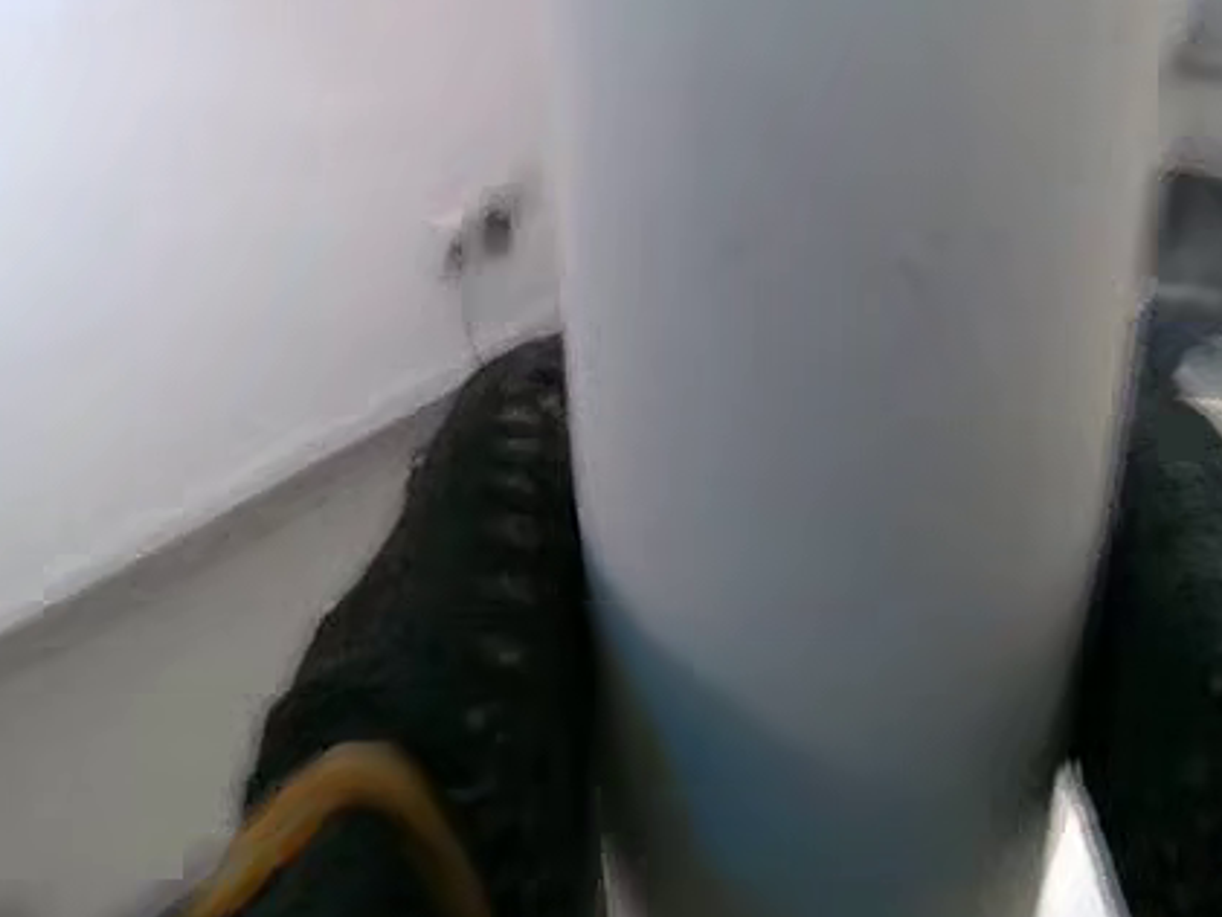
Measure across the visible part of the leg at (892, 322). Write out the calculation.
Actual span: about 2.9 cm
Edges: (567, 322), (1130, 322)
Span in the image = 1130 - 567 = 563 px
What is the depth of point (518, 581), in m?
0.07
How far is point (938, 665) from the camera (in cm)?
6.2
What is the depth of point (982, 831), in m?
0.07
